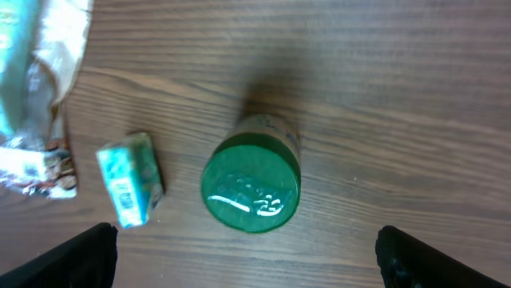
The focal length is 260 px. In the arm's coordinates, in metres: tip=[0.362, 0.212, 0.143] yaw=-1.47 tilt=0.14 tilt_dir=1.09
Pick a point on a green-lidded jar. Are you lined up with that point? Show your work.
Green-lidded jar: at (251, 175)
Spot straight below the gripper: (267, 163)
Error right in the picture ≈ -0.010 m
Error up in the picture ≈ -0.008 m
Picture right, in the arm's axes = (cos(yaw), sin(yaw)) = (cos(-1.47), sin(-1.47)) = (0.101, -0.995)
Picture up, in the arm's axes = (-sin(yaw), cos(yaw)) = (0.995, 0.101)
Move = error right × picture right + error up × picture up = -0.010 × (0.101, -0.995) + (-0.008) × (0.995, 0.101) = (-0.009, 0.009) m
Goal = tip + move = (0.362, 0.212) + (-0.009, 0.009) = (0.353, 0.221) m
Length of the move = √((-0.009)² + 0.009²) = 0.013 m
Lined up (within 0.02 m)? 0.013 < 0.02, so yes
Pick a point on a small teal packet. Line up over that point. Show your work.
Small teal packet: at (126, 160)
Spot straight below the gripper: (267, 163)
Error right in the picture ≈ -0.122 m
Error up in the picture ≈ -0.023 m
Picture right, in the arm's axes = (cos(yaw), sin(yaw)) = (cos(-1.47), sin(-1.47)) = (0.101, -0.995)
Picture up, in the arm's axes = (-sin(yaw), cos(yaw)) = (0.995, 0.101)
Move = error right × picture right + error up × picture up = -0.122 × (0.101, -0.995) + (-0.023) × (0.995, 0.101) = (-0.035, 0.119) m
Goal = tip + move = (0.362, 0.212) + (-0.035, 0.119) = (0.327, 0.331) m
Length of the move = √((-0.035)² + 0.119²) = 0.124 m
Lined up before moving (within 0.02 m)? 0.124 ≥ 0.02, so no
